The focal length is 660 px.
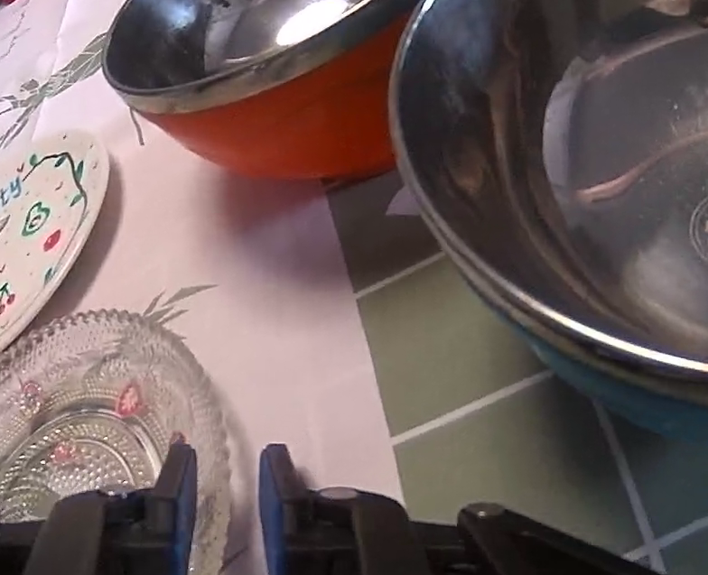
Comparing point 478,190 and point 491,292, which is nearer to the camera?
point 491,292

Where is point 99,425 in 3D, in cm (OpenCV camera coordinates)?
(-7.0, 3.9, 17.8)

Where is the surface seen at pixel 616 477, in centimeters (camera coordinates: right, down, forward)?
(5.8, 4.0, 13.5)

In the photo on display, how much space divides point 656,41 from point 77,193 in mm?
249

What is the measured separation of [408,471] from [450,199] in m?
0.08

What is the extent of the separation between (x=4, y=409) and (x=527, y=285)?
0.557 ft

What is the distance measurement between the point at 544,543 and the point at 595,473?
0.208 feet

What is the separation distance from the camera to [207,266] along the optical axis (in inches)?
9.01

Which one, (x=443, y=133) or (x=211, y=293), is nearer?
(x=443, y=133)

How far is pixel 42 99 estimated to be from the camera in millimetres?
392

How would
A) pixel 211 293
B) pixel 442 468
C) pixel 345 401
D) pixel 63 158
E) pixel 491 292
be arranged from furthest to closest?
1. pixel 63 158
2. pixel 211 293
3. pixel 345 401
4. pixel 442 468
5. pixel 491 292

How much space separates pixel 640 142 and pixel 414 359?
0.257 feet

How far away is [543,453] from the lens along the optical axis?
145 mm

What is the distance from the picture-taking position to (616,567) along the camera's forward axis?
0.240 feet

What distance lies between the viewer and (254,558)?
147 millimetres

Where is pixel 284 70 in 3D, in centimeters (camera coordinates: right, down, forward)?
(-1.5, -5.0, 15.0)

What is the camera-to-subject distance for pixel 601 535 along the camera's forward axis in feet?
0.42

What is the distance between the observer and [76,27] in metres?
0.45

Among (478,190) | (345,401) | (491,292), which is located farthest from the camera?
(345,401)

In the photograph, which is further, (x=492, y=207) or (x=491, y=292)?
(x=492, y=207)

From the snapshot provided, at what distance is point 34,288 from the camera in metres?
0.26

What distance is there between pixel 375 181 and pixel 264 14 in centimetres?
7.2

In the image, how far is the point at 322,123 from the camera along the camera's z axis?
0.551 ft
